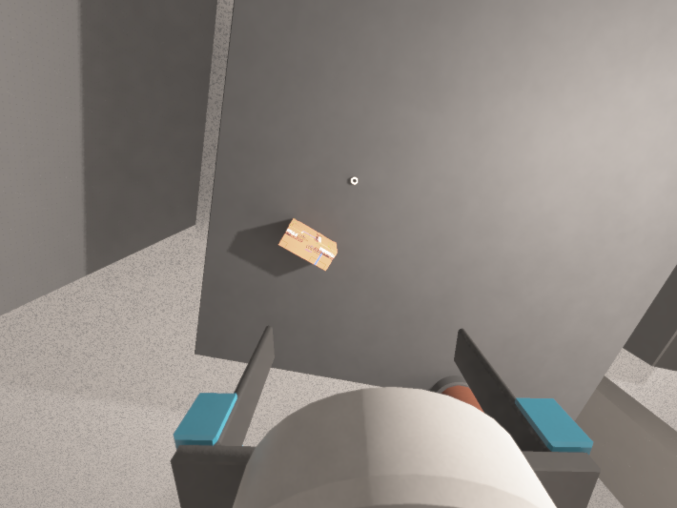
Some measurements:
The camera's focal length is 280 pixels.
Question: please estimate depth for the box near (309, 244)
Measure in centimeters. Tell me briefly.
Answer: The depth of the box near (309, 244) is 40.4 centimeters.

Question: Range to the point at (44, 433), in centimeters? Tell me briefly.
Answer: The distance between the lens and the point at (44, 433) is 158.5 centimeters.

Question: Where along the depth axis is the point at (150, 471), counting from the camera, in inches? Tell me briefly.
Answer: The point at (150, 471) has a depth from the camera of 67.1 inches.

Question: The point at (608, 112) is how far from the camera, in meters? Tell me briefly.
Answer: The point at (608, 112) lies at roughly 0.414 meters from the camera.

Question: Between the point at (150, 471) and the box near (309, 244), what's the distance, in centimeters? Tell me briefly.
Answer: The estimated distance from the box near (309, 244) to the point at (150, 471) is 216.5 centimeters.

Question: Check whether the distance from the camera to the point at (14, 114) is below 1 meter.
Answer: Yes.

